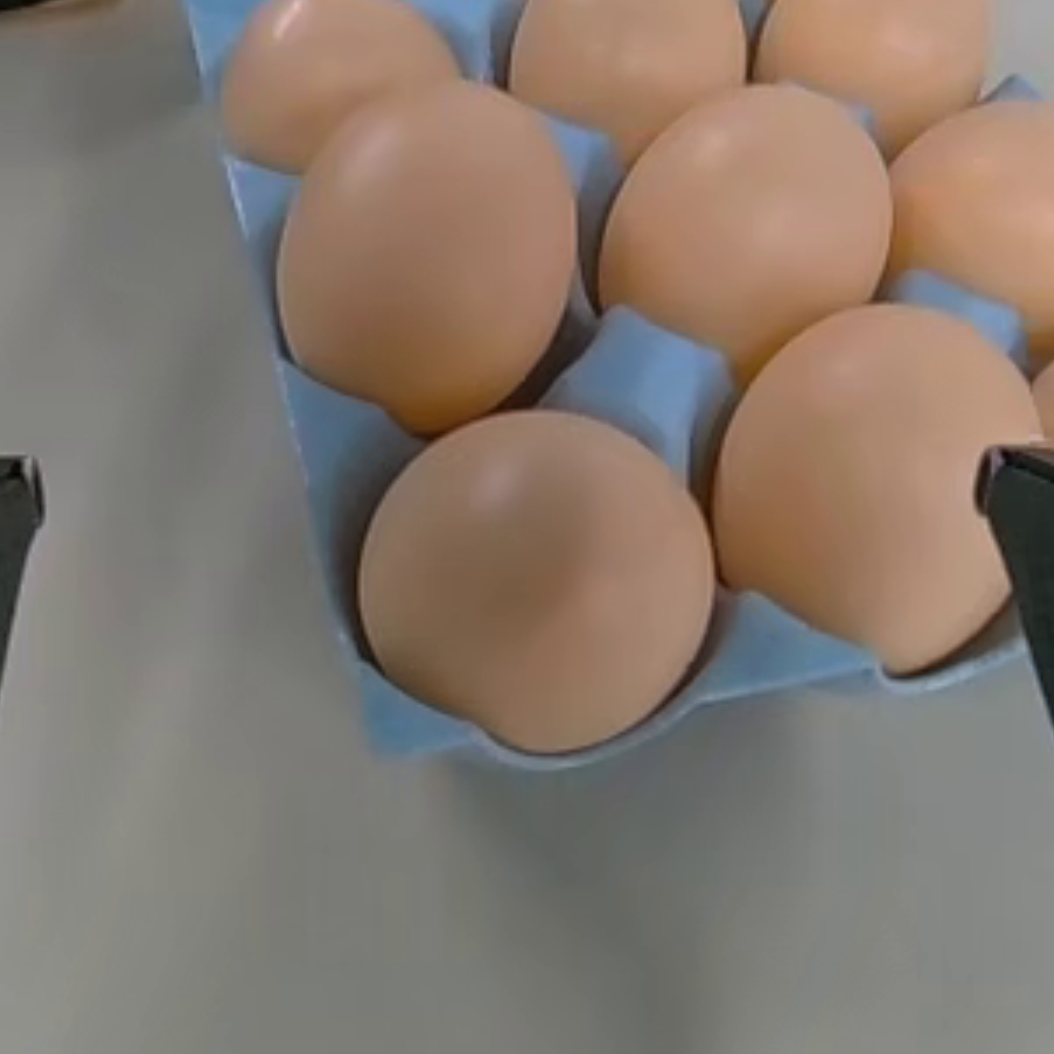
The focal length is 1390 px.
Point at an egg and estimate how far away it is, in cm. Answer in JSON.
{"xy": [534, 562], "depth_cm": 15.3}
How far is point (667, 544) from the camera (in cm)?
15.6
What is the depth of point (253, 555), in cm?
20.2
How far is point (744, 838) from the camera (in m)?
0.174
